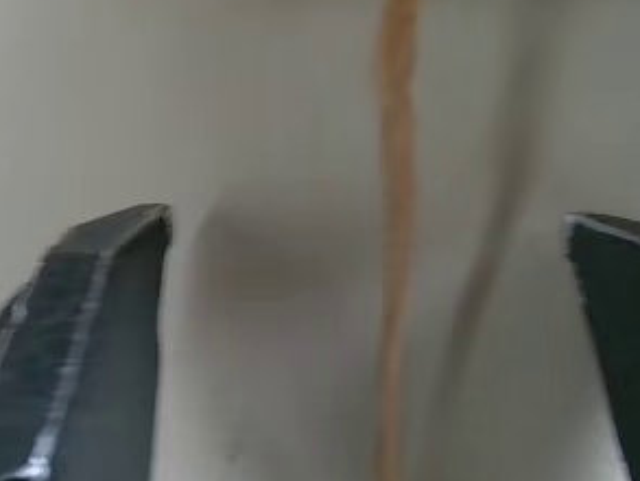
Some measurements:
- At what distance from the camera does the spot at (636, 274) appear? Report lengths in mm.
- 88mm
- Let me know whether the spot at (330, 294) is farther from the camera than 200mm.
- no
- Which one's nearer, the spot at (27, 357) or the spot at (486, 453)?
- the spot at (27, 357)
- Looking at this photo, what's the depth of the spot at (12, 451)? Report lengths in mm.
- 62mm
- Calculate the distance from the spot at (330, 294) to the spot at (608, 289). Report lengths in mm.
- 32mm
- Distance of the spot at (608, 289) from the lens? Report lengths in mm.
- 93mm
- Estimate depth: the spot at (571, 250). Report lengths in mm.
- 95mm
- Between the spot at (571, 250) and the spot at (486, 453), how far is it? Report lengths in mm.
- 26mm
